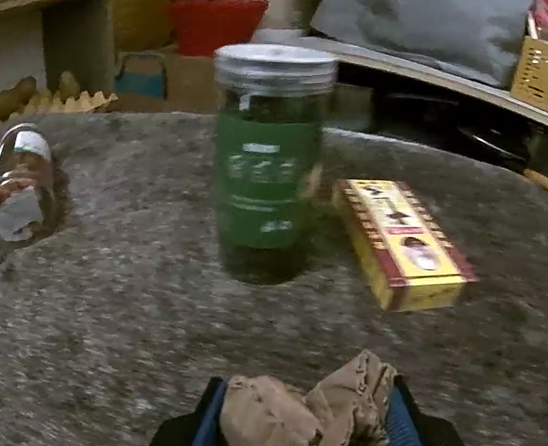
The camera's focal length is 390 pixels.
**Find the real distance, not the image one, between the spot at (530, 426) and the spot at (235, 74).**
224 mm

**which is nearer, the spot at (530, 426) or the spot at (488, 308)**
The spot at (530, 426)

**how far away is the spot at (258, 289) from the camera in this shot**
222 mm

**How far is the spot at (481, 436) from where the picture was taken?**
140 mm

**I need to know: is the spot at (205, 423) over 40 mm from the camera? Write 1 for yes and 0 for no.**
1

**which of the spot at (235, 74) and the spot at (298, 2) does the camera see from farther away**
The spot at (298, 2)

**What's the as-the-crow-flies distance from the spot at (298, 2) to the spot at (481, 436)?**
1004 mm

